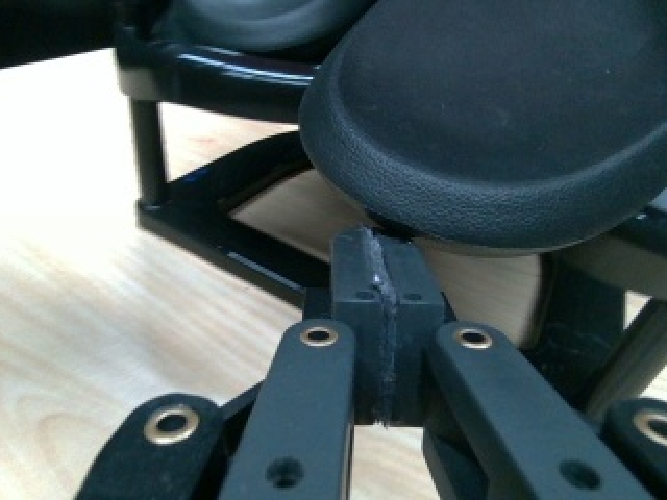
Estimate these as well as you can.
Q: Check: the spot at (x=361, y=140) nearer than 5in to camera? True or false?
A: true
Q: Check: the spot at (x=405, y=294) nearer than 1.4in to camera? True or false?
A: false
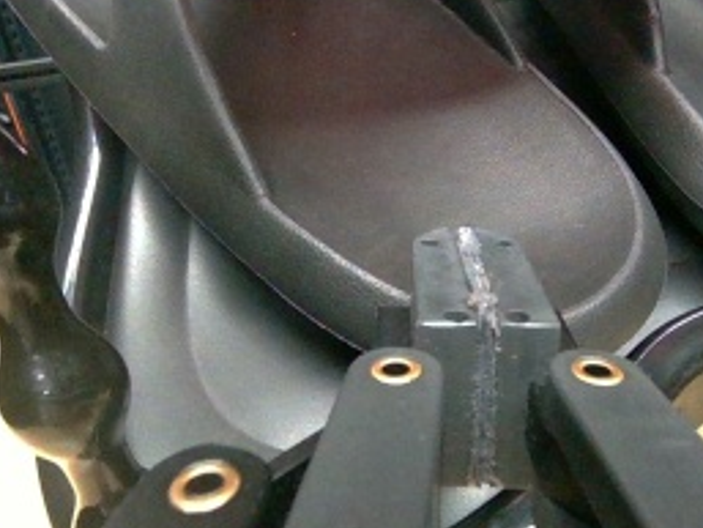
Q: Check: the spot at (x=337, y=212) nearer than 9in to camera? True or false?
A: true
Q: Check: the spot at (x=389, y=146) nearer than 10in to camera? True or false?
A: true
